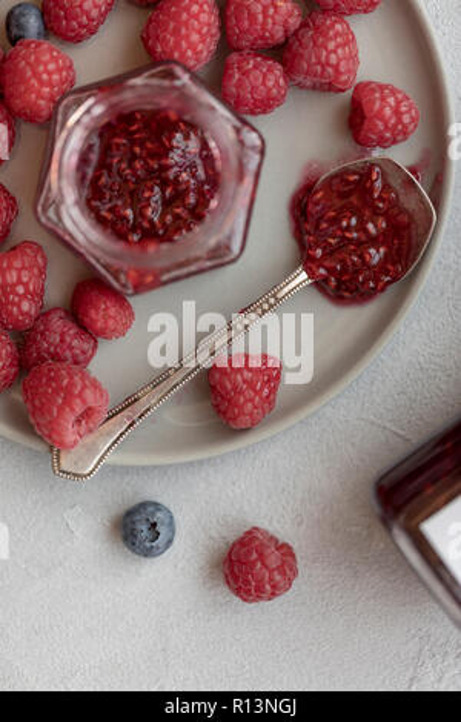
Tell me the distance from the viewpoint to the hexagonal glass jar at (71,177). Give it in inches. -> Approx. 12.5 inches
What distance is there between the metal spoon at (226,337) and the hexagonal glass jar at (71,177) (inches)? -> Approx. 2.3 inches
How far does the camera sit from the metal spoon at (226,337) (inches)? -> Approx. 13.0 inches
Depth of the blueberry at (149,529) from the viewer (inches)? -> Approx. 13.3 inches
Say the depth of pixel (455,323). Give it in inches. -> Approx. 13.3 inches
Distance of pixel (340,11) from camera < 9 inches? Return a boolean. -> False
